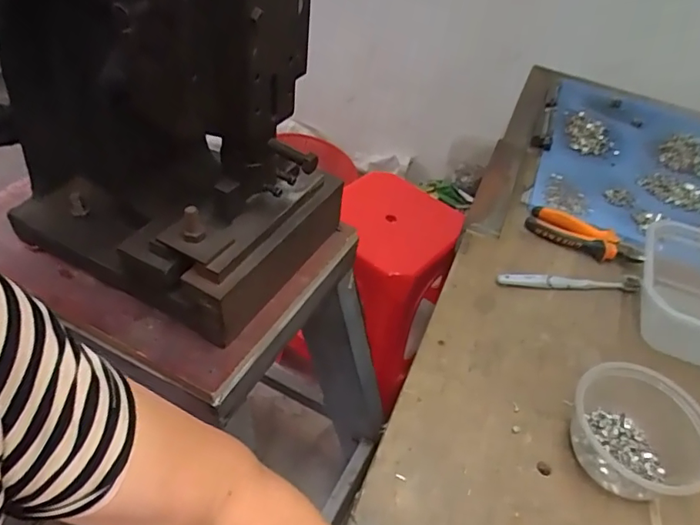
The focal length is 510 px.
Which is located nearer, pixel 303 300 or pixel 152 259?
pixel 152 259

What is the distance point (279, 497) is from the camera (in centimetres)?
35.2

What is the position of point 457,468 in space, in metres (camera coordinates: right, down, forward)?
(0.091, 0.173, 0.426)

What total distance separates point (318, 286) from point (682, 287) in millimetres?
444

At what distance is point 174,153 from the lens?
463 mm

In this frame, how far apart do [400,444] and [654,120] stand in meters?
0.81

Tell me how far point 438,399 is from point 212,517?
22.4 cm

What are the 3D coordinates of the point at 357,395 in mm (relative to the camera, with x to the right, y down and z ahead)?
(14, 230, 891)

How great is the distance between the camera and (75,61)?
20.69 inches

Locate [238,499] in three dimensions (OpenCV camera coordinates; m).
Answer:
(-0.073, 0.156, 0.343)

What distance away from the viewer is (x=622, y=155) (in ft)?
2.69

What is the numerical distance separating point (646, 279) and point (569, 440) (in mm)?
200

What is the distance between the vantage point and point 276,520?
0.34 metres

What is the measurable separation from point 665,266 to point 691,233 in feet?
0.16

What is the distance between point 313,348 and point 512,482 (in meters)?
0.49

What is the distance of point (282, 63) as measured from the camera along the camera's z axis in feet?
1.48

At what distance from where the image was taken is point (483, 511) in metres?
0.40

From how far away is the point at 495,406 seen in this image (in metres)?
0.47

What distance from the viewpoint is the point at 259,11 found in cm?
38.1

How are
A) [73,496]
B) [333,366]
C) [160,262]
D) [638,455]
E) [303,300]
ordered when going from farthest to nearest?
[333,366], [303,300], [160,262], [638,455], [73,496]

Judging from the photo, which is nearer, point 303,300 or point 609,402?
point 609,402

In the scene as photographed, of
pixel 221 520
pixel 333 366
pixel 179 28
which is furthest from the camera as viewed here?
pixel 333 366

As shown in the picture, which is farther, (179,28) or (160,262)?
(160,262)
